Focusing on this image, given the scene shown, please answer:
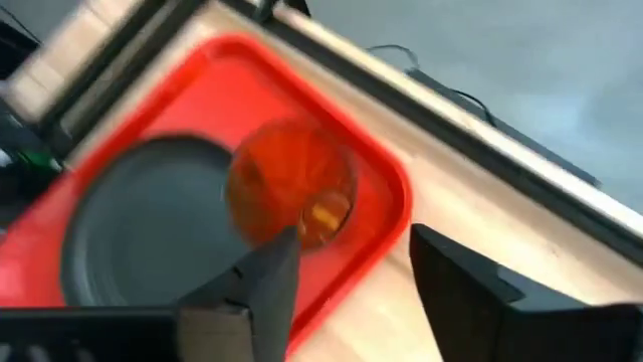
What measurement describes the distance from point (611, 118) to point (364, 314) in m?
1.378

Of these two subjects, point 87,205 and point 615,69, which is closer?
point 87,205

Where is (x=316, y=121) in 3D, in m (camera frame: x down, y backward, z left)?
(-0.074, -0.394, 0.011)

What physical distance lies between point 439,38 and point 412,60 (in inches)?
5.96

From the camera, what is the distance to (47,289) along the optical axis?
0.402 meters

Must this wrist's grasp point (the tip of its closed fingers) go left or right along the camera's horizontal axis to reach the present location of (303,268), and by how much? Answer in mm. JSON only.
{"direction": "left", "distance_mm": 35}

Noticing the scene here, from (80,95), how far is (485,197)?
0.546 metres

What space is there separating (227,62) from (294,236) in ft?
1.331

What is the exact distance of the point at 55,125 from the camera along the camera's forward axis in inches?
17.42

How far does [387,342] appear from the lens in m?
0.326

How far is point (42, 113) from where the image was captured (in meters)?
0.469

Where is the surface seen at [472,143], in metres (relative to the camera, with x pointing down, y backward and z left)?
(-0.042, -0.350, -0.158)

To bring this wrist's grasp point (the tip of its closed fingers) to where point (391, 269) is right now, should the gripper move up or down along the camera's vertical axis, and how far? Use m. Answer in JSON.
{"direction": "down", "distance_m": 0.073}

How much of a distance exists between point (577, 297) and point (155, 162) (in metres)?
0.468

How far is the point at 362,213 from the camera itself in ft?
1.179

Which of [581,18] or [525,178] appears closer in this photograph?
[525,178]

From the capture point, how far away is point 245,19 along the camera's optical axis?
0.448 m

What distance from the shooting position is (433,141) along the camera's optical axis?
366mm

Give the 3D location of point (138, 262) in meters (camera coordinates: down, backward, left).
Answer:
(0.092, -0.372, 0.216)

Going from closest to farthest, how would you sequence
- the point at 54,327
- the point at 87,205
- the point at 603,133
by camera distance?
the point at 54,327 → the point at 87,205 → the point at 603,133

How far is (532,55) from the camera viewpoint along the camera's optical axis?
1298 millimetres

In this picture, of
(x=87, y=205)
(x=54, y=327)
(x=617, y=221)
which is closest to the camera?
(x=54, y=327)

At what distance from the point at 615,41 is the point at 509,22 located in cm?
38.7

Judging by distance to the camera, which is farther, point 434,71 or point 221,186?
point 434,71

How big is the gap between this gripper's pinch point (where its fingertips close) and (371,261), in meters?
0.230

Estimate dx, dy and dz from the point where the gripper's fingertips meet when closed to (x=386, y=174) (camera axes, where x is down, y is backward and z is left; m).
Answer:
(-0.027, -0.249, -0.055)

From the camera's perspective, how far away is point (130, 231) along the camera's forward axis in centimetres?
37.5
